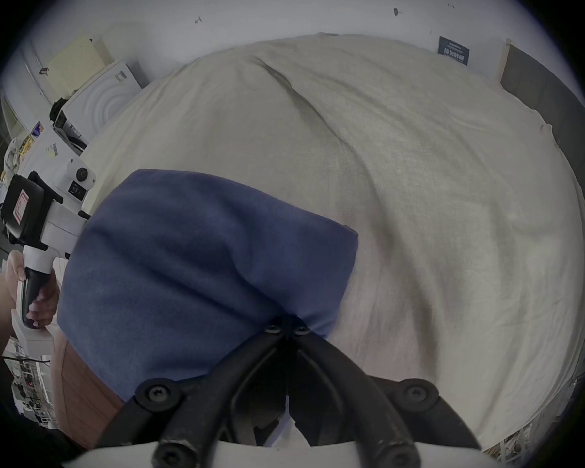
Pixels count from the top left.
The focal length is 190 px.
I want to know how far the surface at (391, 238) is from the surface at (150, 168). 26.4 centimetres.
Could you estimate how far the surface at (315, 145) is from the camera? 14.4 centimetres.
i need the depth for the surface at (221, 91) 22.9 centimetres.
